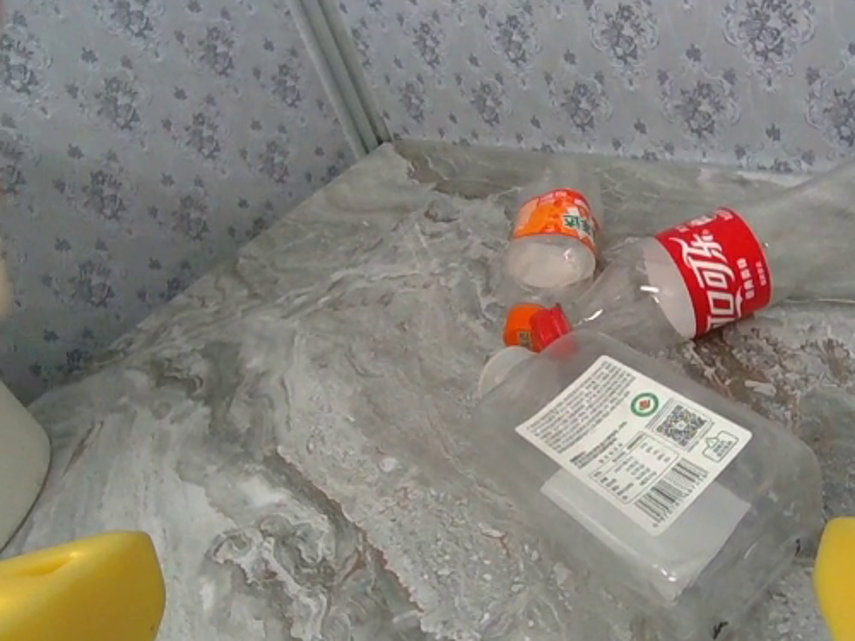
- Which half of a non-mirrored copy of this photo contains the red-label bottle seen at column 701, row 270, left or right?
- Right
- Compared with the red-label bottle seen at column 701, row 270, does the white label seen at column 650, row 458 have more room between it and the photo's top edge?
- Yes
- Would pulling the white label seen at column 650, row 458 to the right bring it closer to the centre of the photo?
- No
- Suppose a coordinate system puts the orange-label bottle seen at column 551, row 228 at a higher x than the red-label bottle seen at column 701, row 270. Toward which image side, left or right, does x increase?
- Left
